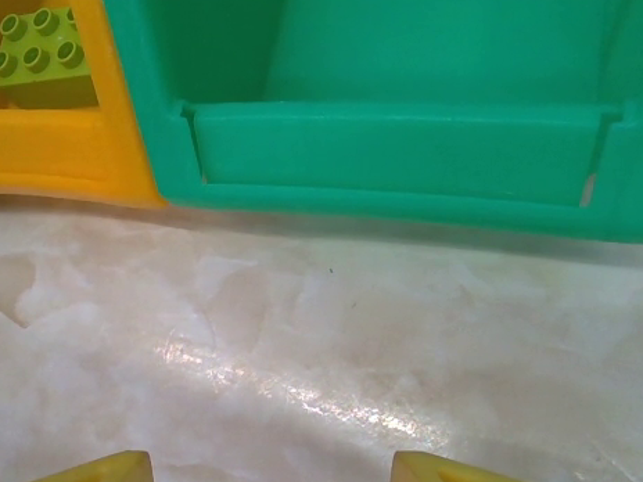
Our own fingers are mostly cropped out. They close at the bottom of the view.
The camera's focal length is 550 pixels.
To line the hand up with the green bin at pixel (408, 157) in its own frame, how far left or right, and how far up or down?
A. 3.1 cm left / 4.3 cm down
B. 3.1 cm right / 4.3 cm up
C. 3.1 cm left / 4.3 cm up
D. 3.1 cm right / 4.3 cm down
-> B.
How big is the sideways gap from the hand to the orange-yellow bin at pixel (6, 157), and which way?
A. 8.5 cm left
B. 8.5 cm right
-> A.
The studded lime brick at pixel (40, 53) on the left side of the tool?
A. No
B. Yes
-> B.
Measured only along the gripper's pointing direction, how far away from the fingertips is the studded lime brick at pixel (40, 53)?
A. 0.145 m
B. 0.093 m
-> A.
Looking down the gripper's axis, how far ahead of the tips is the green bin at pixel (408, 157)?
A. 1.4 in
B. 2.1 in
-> B.
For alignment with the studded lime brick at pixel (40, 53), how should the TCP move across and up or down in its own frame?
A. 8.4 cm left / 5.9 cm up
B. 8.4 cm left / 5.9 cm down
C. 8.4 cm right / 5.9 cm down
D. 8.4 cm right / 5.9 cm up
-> A.
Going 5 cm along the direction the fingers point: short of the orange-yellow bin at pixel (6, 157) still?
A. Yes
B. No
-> A.
